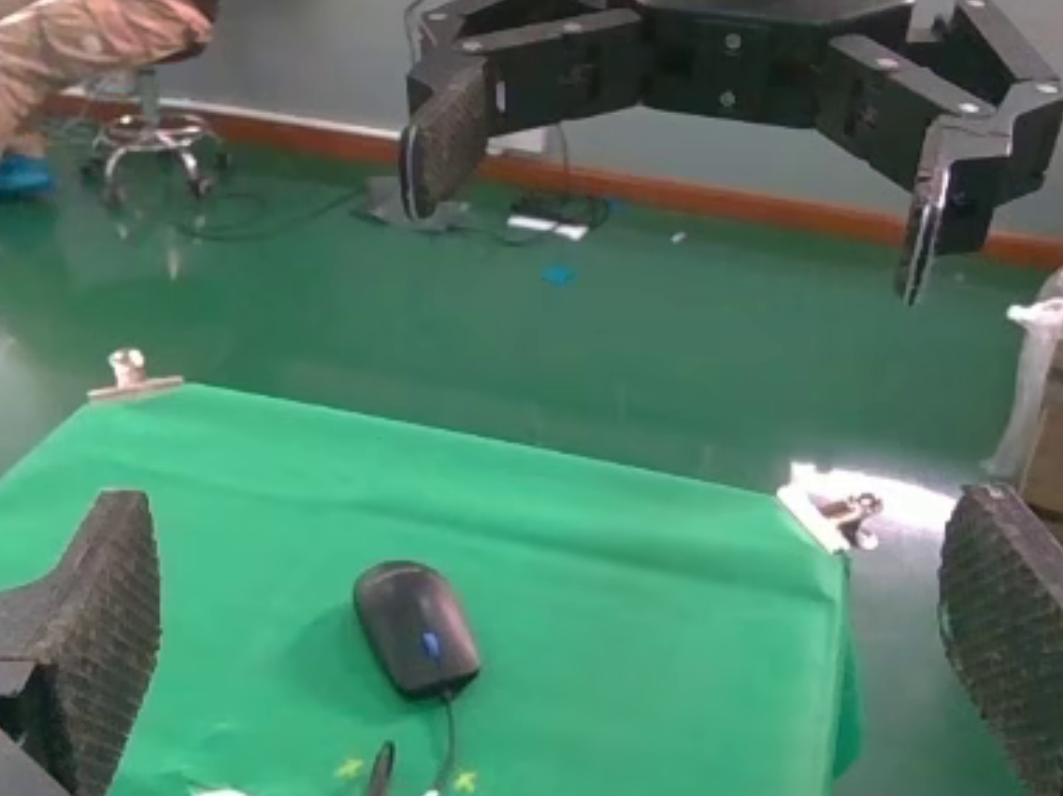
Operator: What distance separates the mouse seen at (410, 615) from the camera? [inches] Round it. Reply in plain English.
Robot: The distance from the camera to the mouse seen at (410, 615) is 29 inches.
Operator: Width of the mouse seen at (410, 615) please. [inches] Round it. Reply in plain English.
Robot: The mouse seen at (410, 615) is approximately 2 inches in width.
